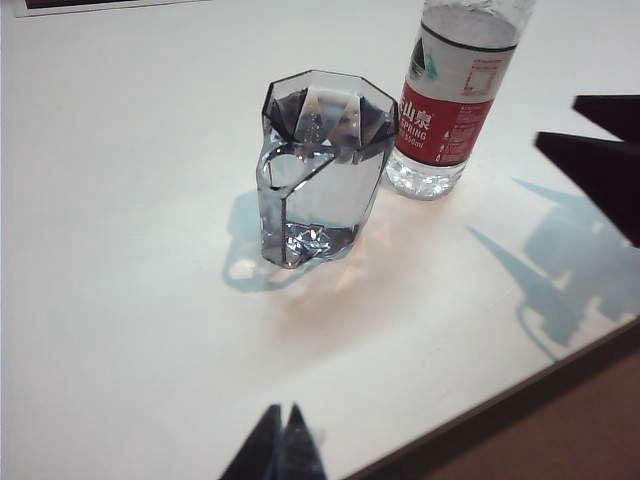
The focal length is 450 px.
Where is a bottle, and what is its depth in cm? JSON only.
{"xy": [467, 37], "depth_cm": 27.7}
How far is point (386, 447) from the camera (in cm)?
24.2
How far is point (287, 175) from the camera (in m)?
0.244
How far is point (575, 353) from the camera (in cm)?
29.4
